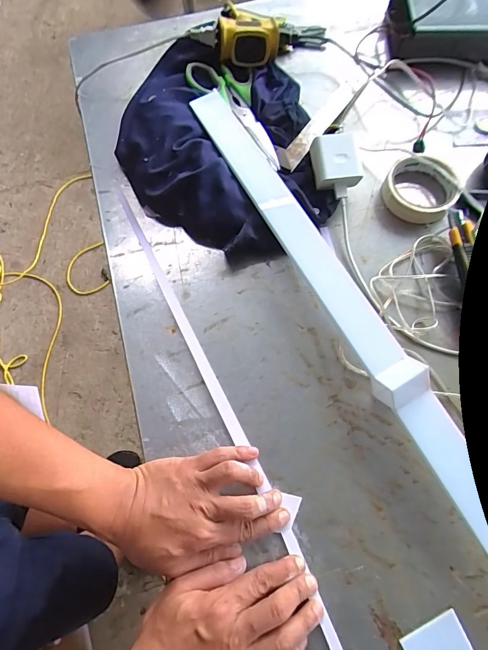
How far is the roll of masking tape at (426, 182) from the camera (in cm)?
46.8
